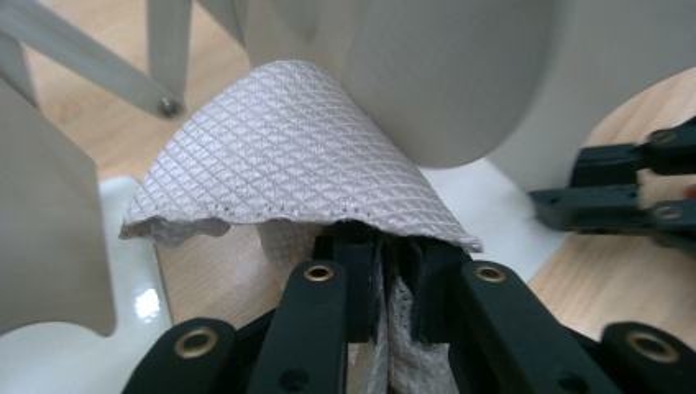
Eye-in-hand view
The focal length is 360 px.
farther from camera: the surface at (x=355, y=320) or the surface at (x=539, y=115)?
the surface at (x=539, y=115)
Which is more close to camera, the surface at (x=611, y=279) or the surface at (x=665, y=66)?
the surface at (x=665, y=66)
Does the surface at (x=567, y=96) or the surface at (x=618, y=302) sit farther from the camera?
the surface at (x=618, y=302)
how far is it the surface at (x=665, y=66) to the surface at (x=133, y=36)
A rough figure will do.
25 cm
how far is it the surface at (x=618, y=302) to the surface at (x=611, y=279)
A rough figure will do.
1 cm
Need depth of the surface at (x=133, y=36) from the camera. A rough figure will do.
21 cm
